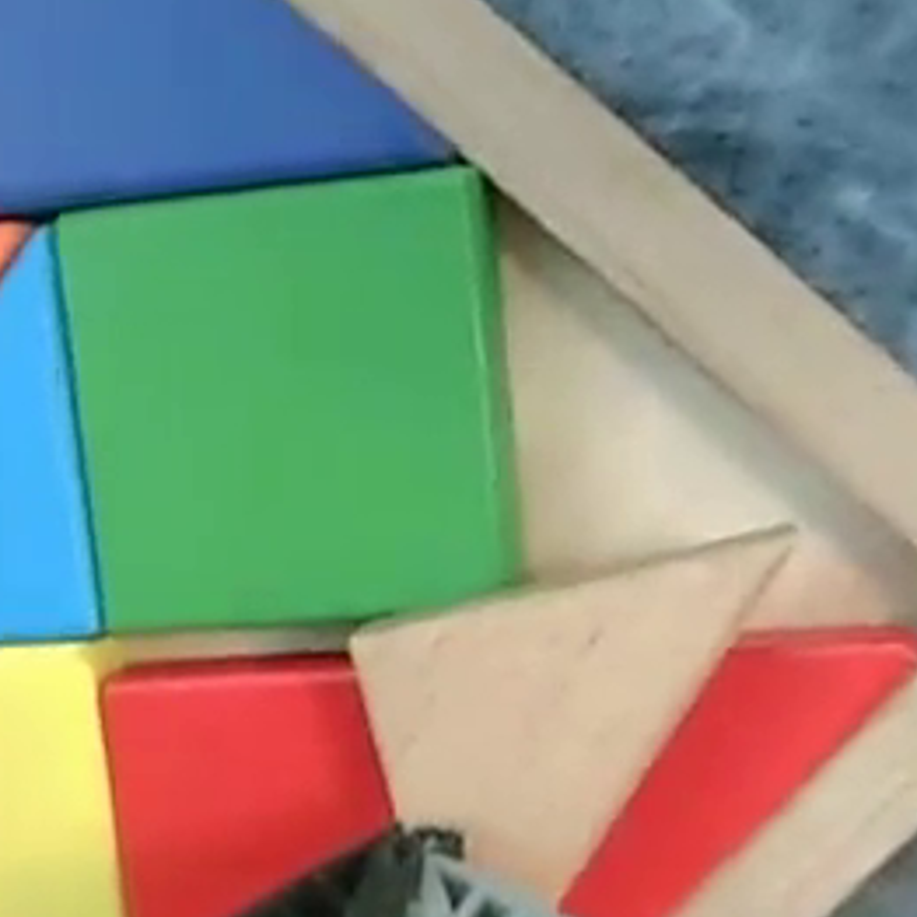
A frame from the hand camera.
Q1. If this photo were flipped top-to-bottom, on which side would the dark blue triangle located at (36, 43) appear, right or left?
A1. left

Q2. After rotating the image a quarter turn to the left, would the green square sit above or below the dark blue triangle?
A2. above

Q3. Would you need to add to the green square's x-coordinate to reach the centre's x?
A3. yes

